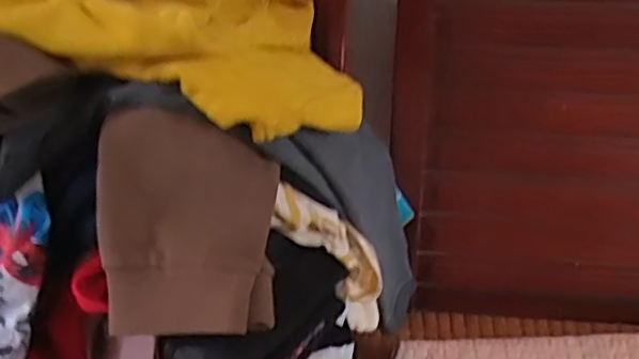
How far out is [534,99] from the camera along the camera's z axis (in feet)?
2.761

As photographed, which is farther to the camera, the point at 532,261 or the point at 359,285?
the point at 532,261

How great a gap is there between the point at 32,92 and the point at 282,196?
8.88 inches

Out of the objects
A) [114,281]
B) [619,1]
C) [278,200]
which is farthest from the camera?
[619,1]

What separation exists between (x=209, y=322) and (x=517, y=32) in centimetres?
53.5

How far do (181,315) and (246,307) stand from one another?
1.99 inches

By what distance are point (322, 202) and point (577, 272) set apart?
46.7 centimetres

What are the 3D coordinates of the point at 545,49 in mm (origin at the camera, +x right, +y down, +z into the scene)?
(281, -161, 815)

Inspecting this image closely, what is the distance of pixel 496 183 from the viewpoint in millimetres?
867

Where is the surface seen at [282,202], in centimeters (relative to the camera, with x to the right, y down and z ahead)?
(-3.3, 2.1, 58.9)

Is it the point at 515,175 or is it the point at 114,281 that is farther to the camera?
the point at 515,175

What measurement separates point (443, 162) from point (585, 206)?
0.651ft

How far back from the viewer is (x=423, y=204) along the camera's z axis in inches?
34.22

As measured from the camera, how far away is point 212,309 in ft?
1.667

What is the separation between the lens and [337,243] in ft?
1.995

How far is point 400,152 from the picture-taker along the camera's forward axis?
85.7 centimetres

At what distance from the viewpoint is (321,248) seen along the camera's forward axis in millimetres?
611

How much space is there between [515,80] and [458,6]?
0.120m

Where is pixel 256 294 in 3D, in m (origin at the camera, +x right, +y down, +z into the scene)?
(-0.051, 0.093, 0.531)

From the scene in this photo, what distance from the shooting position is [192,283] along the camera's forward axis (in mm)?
521

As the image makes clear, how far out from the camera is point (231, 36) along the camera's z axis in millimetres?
585

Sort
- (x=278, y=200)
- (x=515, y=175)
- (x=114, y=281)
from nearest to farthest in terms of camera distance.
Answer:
(x=114, y=281) < (x=278, y=200) < (x=515, y=175)
